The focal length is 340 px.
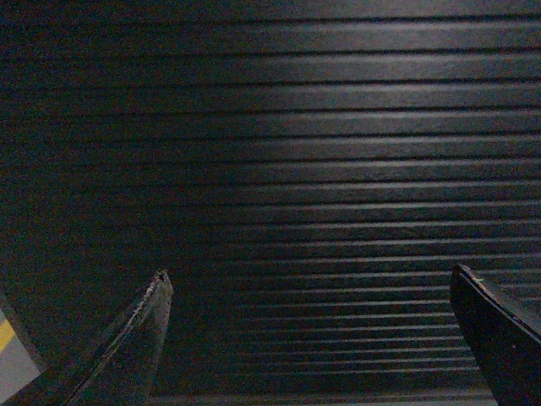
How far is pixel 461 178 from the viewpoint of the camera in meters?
0.317

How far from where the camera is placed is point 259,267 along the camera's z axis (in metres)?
0.367

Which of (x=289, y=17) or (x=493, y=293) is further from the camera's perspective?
(x=289, y=17)

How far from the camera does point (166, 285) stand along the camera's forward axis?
3.81 inches

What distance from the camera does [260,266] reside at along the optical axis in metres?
0.366

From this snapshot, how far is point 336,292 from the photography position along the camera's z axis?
0.390 meters

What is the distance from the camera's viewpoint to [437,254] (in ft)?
1.190

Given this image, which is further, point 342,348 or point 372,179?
point 342,348

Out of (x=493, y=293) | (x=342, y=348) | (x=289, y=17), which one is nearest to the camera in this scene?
(x=493, y=293)

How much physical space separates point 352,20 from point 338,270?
0.239 meters

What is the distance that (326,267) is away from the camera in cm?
37.1

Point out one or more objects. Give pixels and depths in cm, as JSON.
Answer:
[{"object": "ribbed panel", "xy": [321, 169], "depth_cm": 31.1}]

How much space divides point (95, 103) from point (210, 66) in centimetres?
10.1

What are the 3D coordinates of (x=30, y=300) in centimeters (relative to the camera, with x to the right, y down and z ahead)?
(-27.6, 10.0, 37.8)

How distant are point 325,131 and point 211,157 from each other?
3.98 inches

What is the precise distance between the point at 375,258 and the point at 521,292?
0.176m

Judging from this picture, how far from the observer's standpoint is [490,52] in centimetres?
26.7

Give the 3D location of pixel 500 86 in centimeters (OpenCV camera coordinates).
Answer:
(18.1, -10.2, 27.8)
